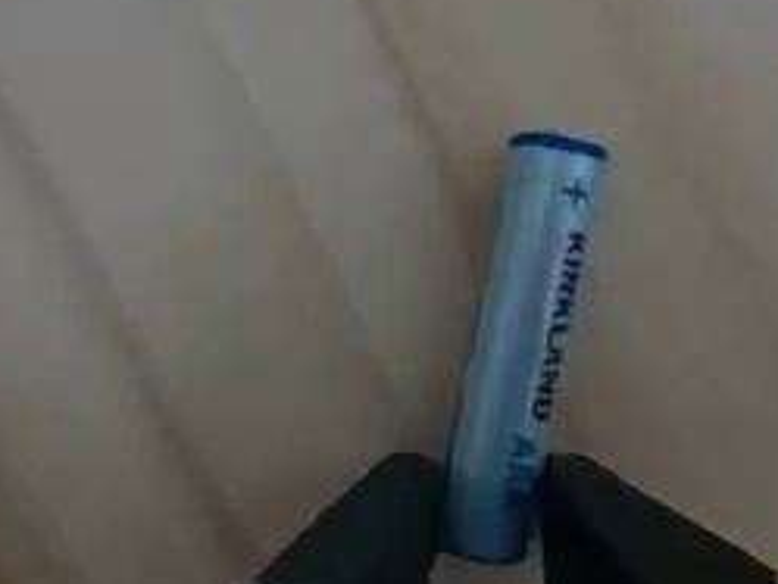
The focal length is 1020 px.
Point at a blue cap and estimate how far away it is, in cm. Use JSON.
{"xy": [557, 142], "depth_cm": 9.7}
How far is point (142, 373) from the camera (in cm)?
10.4
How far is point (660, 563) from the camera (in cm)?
7.8
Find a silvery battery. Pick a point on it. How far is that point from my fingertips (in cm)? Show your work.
Where the fingertips would meet: at (476, 495), depth ≈ 10.9 cm
Silvery battery: at (523, 332), depth ≈ 9.8 cm
Ahead = object depth − fingertip depth = 9.8 − 10.9 = -1.1 cm
Right of the fingertips ≈ 0.3 cm
Down from the fingertips ≈ -1.8 cm
Straight-line distance = √(ahead² + right² + down²) = √((-1.1)² + 0.3² + (-1.8)²) = 2.1 cm
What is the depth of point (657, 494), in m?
0.11
